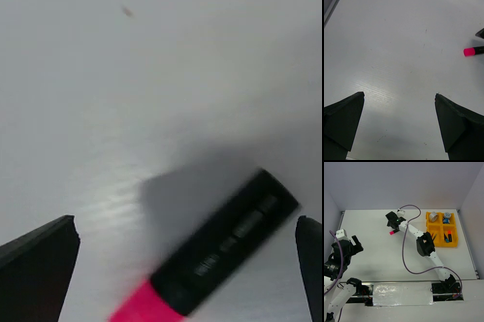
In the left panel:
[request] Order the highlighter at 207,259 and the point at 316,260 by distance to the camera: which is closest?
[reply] point at 316,260
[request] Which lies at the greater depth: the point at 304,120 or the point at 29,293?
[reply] point at 304,120
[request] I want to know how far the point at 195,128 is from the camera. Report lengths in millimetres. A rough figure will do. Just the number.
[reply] 175
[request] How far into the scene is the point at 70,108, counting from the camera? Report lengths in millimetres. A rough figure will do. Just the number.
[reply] 194
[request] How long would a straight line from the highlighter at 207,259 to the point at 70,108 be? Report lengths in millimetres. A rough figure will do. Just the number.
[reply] 99
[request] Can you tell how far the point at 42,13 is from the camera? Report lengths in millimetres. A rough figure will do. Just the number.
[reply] 195
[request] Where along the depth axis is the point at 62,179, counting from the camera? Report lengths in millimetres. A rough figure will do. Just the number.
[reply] 198
